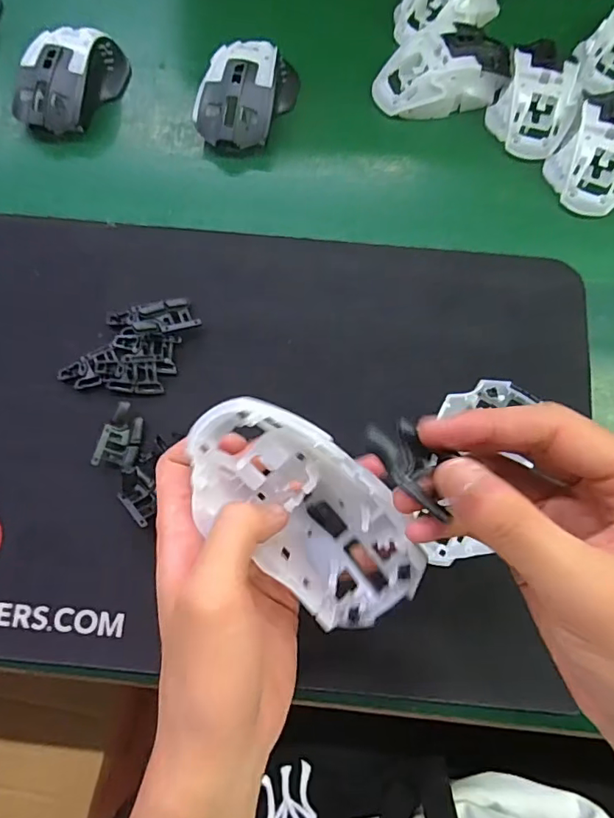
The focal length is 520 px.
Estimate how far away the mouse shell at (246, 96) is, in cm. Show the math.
Edge pixels: (246, 40), (246, 150)
True size ≈ 8.8 cm
Size in pixels = 150 - 40 = 110 px
Depth = focal length · true size / size in pixels = 520 · 8.8 / 110 = 41.6 cm
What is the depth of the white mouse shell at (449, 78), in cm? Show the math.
Edge pixels: (371, 86), (510, 64)
True size ≈ 11.5 cm
Size in pixels = √((510 - 371)² + (86 - 64)²) = 141 px
Depth = focal length · true size / size in pixels = 520 · 11.5 / 141 = 42.4 cm
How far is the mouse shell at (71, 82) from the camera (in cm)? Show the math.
Edge pixels: (16, 81), (129, 81)
True size ≈ 9.2 cm
Size in pixels = 129 - 16 = 113 px
Depth = focal length · true size / size in pixels = 520 · 9.2 / 113 = 42.3 cm
